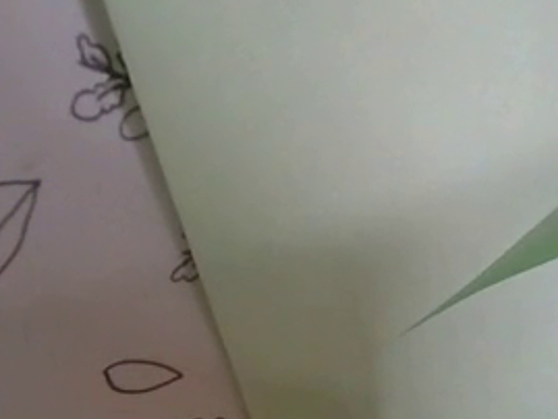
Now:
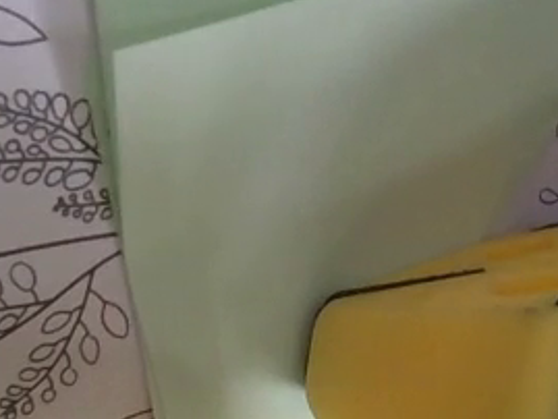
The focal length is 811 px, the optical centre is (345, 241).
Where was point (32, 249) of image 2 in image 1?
out of view
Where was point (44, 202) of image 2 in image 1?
out of view
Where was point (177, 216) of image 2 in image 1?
out of view
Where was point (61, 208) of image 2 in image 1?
out of view
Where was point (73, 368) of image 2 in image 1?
out of view
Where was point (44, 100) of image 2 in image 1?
out of view
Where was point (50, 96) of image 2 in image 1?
out of view
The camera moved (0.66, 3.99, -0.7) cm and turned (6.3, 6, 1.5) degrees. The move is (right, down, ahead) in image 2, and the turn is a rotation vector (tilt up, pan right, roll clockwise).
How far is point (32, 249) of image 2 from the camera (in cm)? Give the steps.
Match in image 1: out of view, so can't triangulate
Depth by eye ≈ 8.2 cm
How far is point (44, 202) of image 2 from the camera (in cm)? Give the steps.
Match in image 1: out of view, so can't triangulate
Depth by eye ≈ 8.1 cm
